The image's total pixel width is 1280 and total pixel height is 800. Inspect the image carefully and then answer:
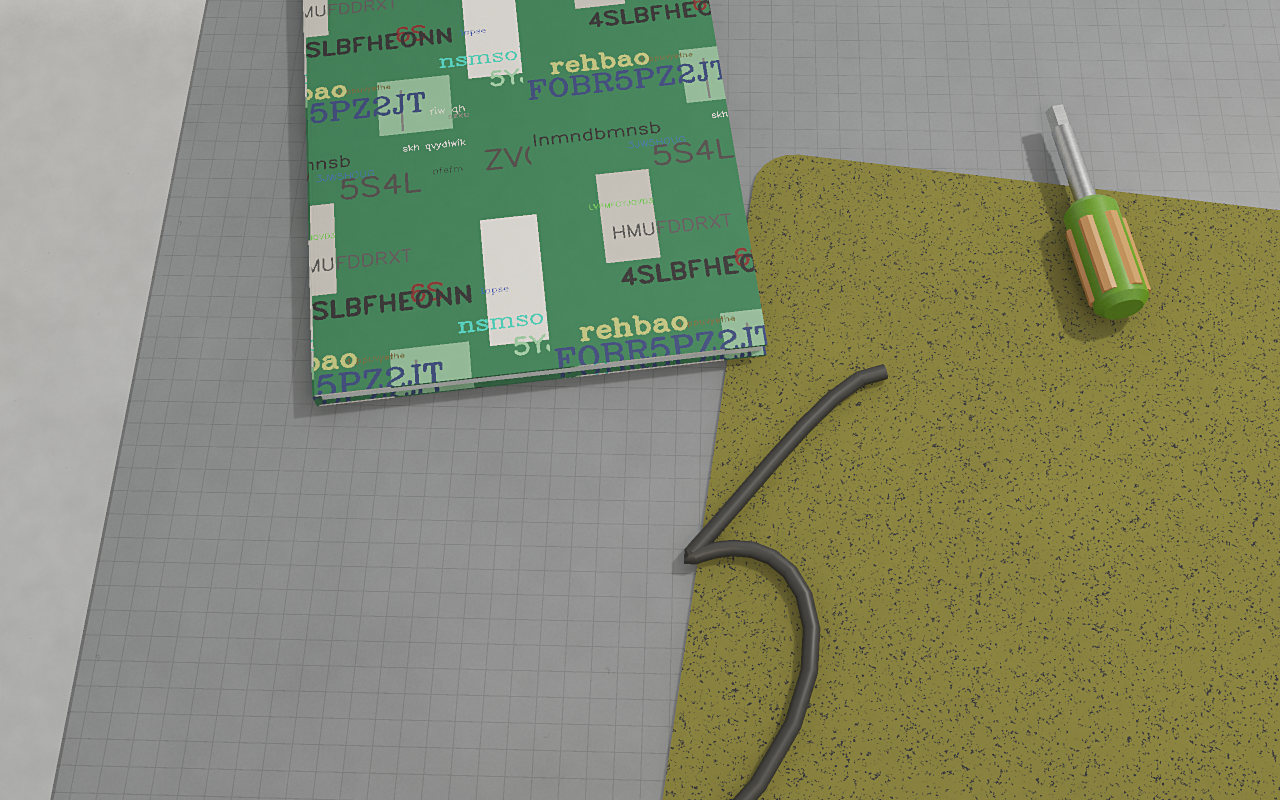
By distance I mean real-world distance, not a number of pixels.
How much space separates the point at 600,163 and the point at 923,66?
14.5cm

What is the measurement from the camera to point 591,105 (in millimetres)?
622

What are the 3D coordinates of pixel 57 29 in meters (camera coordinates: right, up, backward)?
(-0.657, 0.418, -1.724)

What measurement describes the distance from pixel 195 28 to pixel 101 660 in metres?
1.326

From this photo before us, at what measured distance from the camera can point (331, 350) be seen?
0.576 m

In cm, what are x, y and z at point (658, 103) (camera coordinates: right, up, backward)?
(0.8, 12.1, -62.1)

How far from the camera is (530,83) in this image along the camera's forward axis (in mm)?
627

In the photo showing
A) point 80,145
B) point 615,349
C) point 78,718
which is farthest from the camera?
point 80,145

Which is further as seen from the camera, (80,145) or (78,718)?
(80,145)

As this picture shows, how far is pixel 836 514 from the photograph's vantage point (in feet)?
1.811

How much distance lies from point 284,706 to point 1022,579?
0.262 meters

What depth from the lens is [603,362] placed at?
0.571m

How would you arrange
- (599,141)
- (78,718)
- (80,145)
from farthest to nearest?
(80,145) > (599,141) > (78,718)

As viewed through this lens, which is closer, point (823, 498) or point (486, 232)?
point (823, 498)

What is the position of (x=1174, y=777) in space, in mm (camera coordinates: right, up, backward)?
(178, -126, -509)

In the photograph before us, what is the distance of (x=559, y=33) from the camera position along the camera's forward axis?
2.093 ft

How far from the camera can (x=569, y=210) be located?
600mm

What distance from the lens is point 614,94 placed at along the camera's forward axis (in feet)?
2.046

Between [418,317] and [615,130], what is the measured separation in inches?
4.44

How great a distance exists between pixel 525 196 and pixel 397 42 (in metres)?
0.095

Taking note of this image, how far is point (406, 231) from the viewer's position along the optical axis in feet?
1.960

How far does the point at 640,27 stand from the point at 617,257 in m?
0.112
